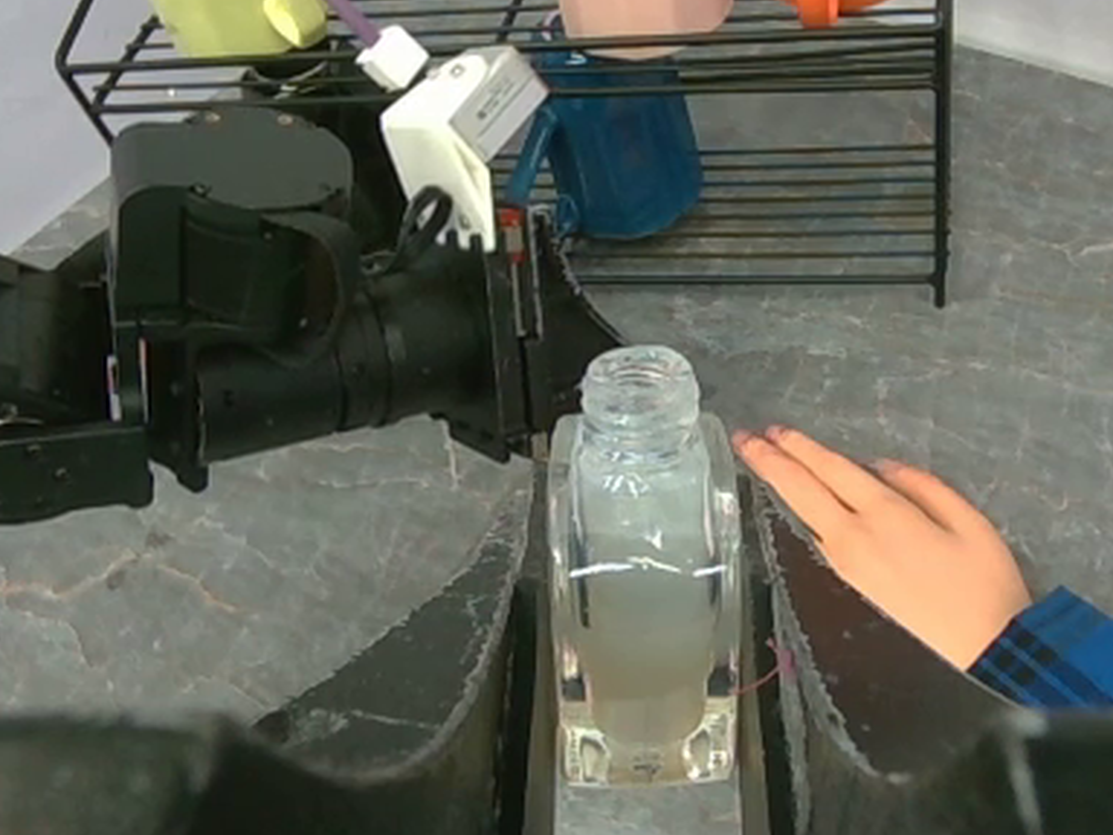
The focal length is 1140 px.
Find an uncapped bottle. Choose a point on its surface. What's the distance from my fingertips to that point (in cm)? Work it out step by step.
Where the fingertips would meet: pixel (655, 508), depth ≈ 14.9 cm
Uncapped bottle: pixel (642, 639), depth ≈ 12.5 cm
Forward = object depth − fingertip depth = 12.5 − 14.9 = -2.4 cm
Right of the fingertips ≈ -0.1 cm
Down from the fingertips ≈ 1.1 cm
Straight-line distance = √(forward² + right² + down²) = √((-2.4)² + (-0.1)² + 1.1²) = 2.6 cm
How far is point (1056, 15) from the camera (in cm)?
68.2
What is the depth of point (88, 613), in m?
0.551
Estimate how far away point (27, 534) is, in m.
0.588
